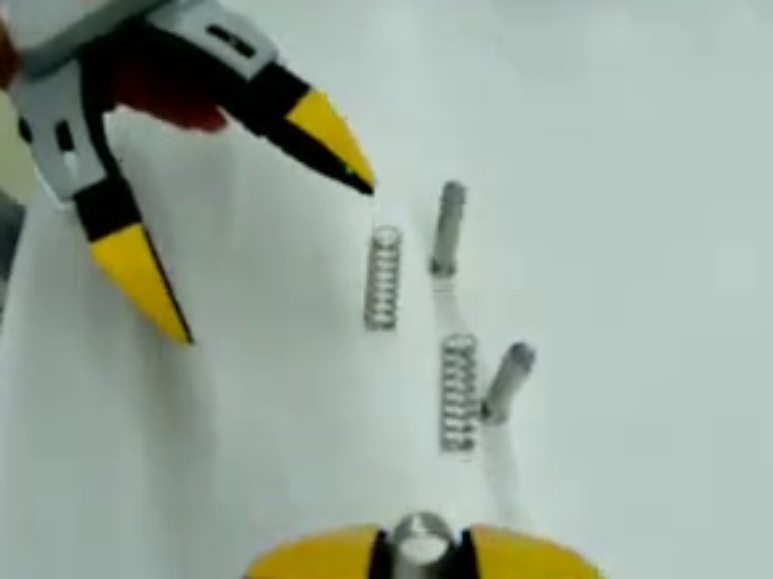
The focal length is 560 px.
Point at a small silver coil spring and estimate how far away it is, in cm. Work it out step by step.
Location: (460, 346)
Edges: (458, 335), (458, 450)
Span in pixels = 450 - 335 = 115 px
Real span ~ 5.3 cm
Depth = focal length * real span / span in pixels = 560 * 5.3 / 115 = 25.8 cm
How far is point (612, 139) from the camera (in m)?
0.36
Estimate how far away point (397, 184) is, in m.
0.32
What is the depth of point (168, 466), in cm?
21.7
